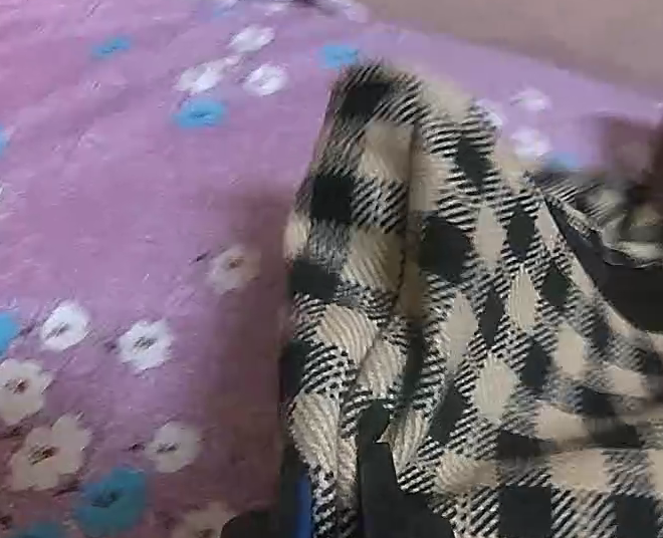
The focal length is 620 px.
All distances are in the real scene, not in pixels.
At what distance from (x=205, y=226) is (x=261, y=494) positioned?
0.108 m

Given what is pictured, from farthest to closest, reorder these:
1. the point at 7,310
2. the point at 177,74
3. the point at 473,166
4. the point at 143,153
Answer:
the point at 177,74, the point at 143,153, the point at 7,310, the point at 473,166

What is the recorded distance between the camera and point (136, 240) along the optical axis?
0.224 metres

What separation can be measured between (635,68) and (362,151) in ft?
1.167

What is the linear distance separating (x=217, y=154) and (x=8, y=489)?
164mm

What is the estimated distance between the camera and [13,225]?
21.8 cm

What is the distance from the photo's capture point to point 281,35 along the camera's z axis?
0.348 metres

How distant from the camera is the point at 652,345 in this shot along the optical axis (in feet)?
0.654

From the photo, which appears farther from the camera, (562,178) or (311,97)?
(311,97)

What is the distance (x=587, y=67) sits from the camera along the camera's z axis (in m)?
0.411

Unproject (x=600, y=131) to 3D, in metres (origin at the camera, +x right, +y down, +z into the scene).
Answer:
(0.160, -0.083, 0.339)

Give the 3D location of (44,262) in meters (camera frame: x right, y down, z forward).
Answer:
(-0.105, -0.003, 0.210)

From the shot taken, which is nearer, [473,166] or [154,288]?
[473,166]

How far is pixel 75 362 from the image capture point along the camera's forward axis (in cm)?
18.7

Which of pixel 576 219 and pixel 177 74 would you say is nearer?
pixel 576 219

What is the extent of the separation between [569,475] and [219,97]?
23.2cm

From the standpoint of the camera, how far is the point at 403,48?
36.4cm

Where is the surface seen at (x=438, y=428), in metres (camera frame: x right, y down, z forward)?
(0.027, 0.039, 0.148)

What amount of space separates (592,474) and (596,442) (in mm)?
13

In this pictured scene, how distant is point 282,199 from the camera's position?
25.3cm

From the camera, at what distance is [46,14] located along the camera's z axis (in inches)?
11.98

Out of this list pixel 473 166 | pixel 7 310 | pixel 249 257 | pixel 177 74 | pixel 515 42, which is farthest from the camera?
pixel 515 42
